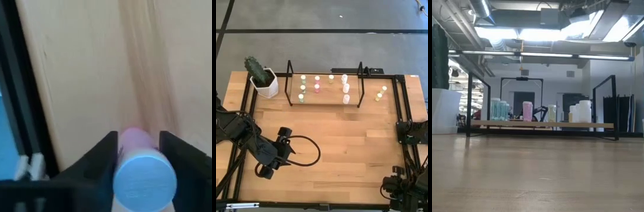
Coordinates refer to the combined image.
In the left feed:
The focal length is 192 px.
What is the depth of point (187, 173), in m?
0.08
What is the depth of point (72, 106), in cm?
14.5
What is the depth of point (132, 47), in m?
0.13
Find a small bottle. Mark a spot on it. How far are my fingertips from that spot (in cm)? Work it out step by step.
Where the fingertips would meet: at (142, 135), depth ≈ 10.9 cm
Small bottle: at (144, 171), depth ≈ 7.2 cm
Forward = object depth - fingertip depth = 7.2 - 10.9 = -3.7 cm
Right of the fingertips ≈ -0.3 cm
Down from the fingertips ≈ 0.7 cm
Straight-line distance = √(forward² + right² + down²) = √((-3.7)² + (-0.3)² + 0.7²) = 3.8 cm
